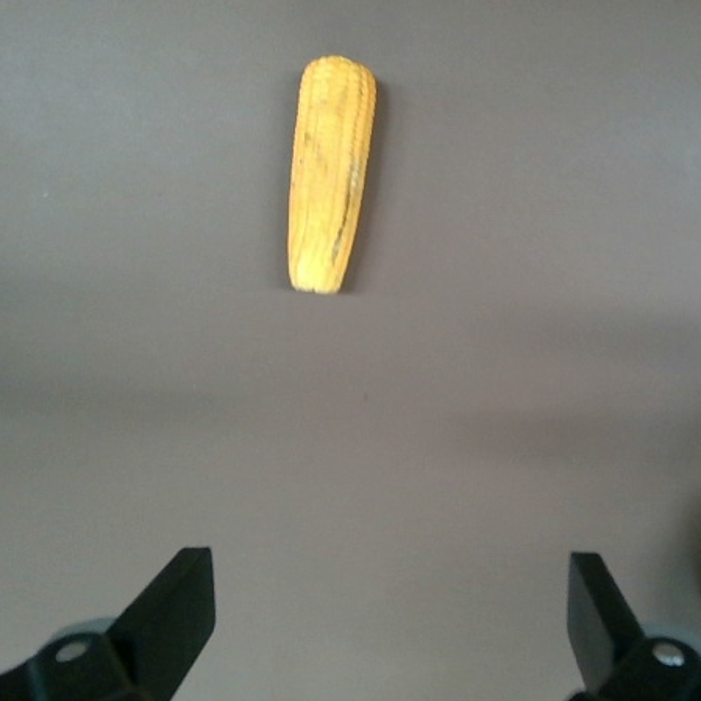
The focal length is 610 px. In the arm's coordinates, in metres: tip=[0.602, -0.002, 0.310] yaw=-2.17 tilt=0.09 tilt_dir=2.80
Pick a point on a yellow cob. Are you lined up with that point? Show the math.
Yellow cob: pixel (336, 102)
Spot straight below the gripper: (408, 340)
Gap right in the image ≈ -0.042 m
Gap up in the image ≈ 0.165 m
Image right, in the arm's axes = (cos(yaw), sin(yaw)) = (cos(-2.17), sin(-2.17)) = (-0.564, -0.826)
Image up, in the arm's axes = (-sin(yaw), cos(yaw)) = (0.826, -0.564)
Move = gap right * image right + gap up * image up = -0.042 * (-0.564, -0.826) + 0.165 * (0.826, -0.564) = (0.160, -0.058) m
Goal = tip + move = (0.602, -0.002) + (0.160, -0.058) = (0.762, -0.060) m
Length of the move = sqrt(0.160^2 + (-0.058)^2) = 0.170 m
Lined up (within 0.02 m)? 0.170 >= 0.02, so no
